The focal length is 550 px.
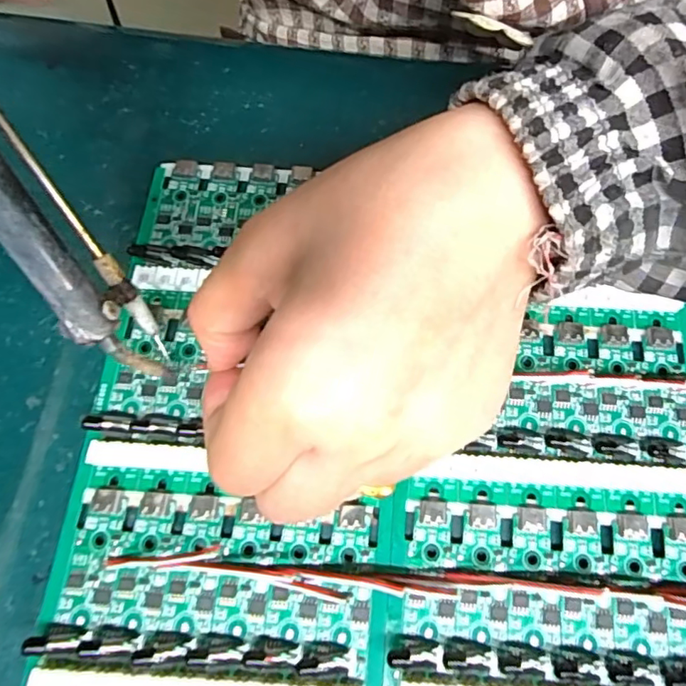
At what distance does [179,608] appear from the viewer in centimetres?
18.7

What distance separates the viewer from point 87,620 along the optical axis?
189 mm

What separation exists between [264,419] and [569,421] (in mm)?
111

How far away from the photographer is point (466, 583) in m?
0.173

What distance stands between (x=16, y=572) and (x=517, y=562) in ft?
0.526

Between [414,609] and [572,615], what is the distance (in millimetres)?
48

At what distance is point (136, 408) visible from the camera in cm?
20.4

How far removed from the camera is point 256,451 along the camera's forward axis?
0.140 m

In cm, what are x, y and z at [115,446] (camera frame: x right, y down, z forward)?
(-7.5, 3.3, 19.7)

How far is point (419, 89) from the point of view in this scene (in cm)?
23.2

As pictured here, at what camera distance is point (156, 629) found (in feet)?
0.611

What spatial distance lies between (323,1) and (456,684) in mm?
268

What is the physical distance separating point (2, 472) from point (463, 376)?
0.536 feet

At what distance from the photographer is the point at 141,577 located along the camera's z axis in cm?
19.0

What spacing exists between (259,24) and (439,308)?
0.746 ft

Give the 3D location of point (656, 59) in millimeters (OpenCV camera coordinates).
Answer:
(77, -69, 120)

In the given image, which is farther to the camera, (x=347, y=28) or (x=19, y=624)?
(x=347, y=28)

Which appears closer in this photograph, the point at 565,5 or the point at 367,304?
the point at 367,304

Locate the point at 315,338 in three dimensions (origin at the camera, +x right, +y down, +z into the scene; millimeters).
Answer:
(-6, -2, 127)

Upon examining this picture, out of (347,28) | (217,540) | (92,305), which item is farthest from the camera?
(347,28)

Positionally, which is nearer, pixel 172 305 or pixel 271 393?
pixel 271 393

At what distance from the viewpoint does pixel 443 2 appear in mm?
203

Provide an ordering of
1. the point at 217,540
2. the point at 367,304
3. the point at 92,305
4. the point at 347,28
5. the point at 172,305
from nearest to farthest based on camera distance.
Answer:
the point at 367,304, the point at 92,305, the point at 217,540, the point at 172,305, the point at 347,28
